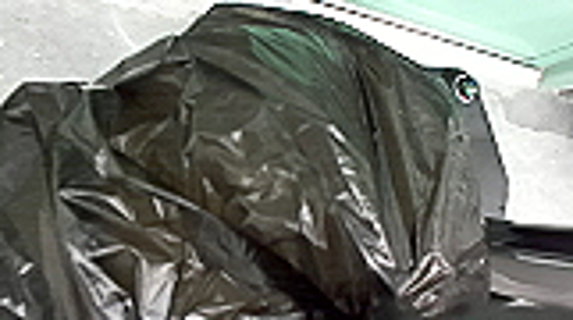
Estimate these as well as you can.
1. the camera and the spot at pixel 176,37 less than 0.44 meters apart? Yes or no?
yes
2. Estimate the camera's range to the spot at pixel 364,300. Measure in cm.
11.9 centimeters
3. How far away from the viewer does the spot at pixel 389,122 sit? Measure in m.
0.149 meters
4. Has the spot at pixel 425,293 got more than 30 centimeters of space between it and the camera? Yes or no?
no
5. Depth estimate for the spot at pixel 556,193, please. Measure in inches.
48.8 inches
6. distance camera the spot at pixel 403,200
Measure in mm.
133 millimeters
